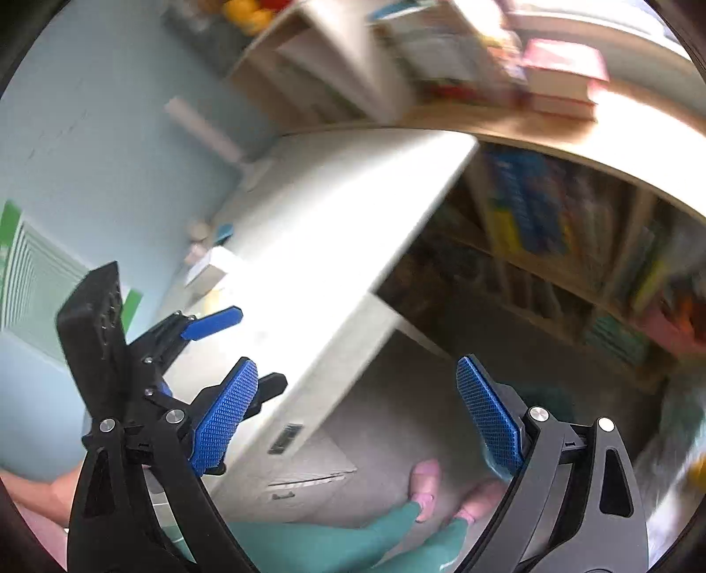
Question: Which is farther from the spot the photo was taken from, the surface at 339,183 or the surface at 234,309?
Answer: The surface at 339,183.

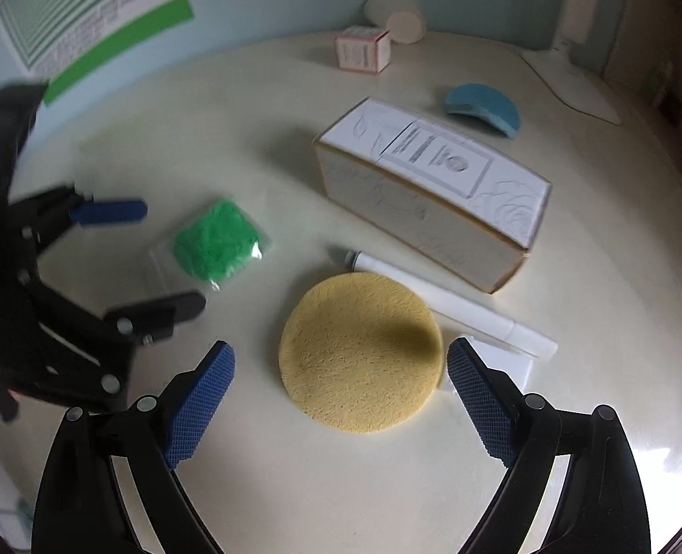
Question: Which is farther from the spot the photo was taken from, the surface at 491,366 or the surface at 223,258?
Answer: The surface at 223,258.

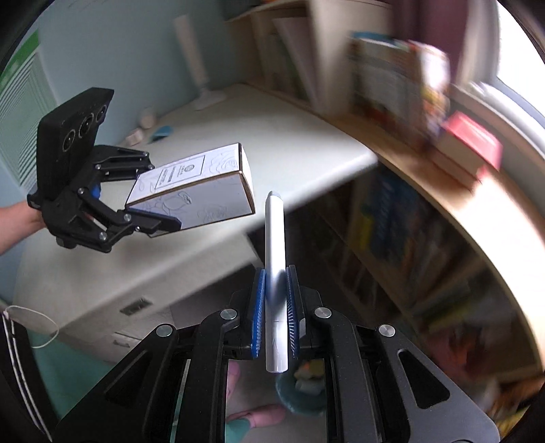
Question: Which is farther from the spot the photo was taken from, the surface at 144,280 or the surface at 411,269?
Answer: The surface at 411,269.

